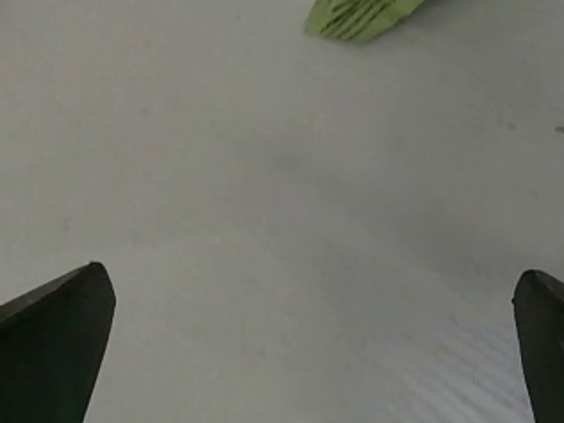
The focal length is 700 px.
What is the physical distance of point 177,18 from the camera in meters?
0.280

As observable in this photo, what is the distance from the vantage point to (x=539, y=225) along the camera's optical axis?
21.0cm

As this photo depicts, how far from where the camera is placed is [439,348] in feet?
0.747

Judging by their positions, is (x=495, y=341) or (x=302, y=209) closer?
(x=495, y=341)

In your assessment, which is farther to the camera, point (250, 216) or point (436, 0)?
point (250, 216)

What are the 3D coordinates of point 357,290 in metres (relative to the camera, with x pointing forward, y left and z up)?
(0.242, -0.027, -0.027)

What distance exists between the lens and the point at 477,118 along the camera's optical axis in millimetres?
220

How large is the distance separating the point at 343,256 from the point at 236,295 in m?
0.048

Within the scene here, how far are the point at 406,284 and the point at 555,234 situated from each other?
5.2 cm

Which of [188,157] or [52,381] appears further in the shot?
[188,157]

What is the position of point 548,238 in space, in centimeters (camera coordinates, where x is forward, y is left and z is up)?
(20.9, -8.2, -0.8)

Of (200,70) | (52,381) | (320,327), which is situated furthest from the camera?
(200,70)

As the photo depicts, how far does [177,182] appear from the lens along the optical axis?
281 mm

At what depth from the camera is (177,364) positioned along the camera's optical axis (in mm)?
283

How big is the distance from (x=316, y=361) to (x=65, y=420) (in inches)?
5.20

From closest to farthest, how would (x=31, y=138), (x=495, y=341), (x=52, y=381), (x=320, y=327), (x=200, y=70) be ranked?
(x=52, y=381) < (x=495, y=341) < (x=320, y=327) < (x=200, y=70) < (x=31, y=138)

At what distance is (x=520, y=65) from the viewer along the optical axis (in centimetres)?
21.3

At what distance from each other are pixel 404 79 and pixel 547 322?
12.4 centimetres

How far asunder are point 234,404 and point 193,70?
5.10 inches

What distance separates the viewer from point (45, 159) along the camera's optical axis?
0.318m

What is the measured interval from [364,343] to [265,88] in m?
0.099

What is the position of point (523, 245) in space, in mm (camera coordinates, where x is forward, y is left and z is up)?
(213, -76, -11)

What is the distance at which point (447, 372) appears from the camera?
22.6 centimetres
